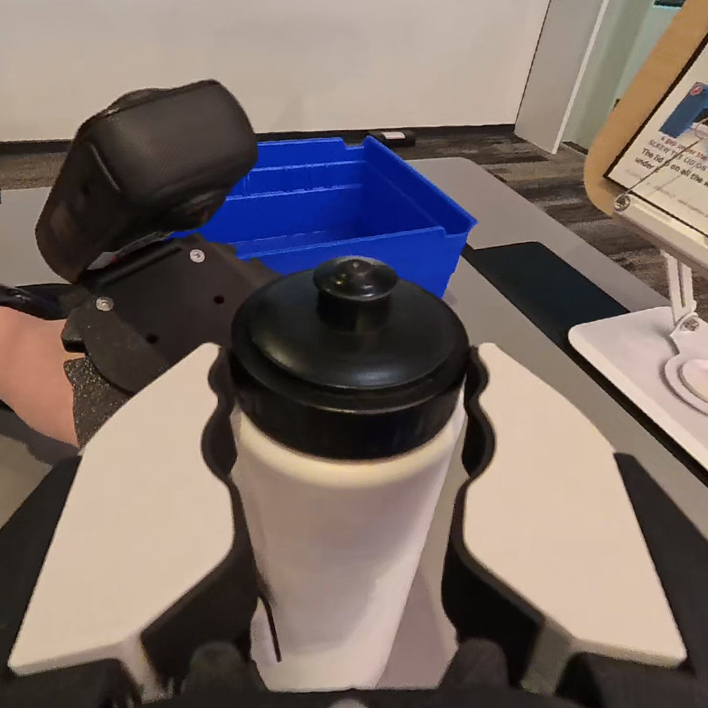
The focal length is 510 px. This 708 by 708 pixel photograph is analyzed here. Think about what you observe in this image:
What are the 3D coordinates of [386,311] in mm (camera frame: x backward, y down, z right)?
(-131, -10, 9)

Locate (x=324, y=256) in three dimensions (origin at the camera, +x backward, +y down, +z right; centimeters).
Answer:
(-38.7, -7.1, -2.1)

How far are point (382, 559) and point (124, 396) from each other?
10.2 centimetres

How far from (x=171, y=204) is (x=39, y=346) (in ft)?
0.500

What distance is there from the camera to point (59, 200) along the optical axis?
155 millimetres

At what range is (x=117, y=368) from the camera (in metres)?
0.177

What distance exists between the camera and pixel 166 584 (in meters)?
0.067

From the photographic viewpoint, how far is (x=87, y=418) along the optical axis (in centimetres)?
17.1

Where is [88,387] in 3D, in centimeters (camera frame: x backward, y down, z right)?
(-17.6, 1.2, -9.1)

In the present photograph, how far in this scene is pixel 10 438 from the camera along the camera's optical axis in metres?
0.350

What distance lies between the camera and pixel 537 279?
0.575 meters

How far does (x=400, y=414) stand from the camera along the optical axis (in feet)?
0.394

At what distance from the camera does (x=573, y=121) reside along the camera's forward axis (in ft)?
11.382

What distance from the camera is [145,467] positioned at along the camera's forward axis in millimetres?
87
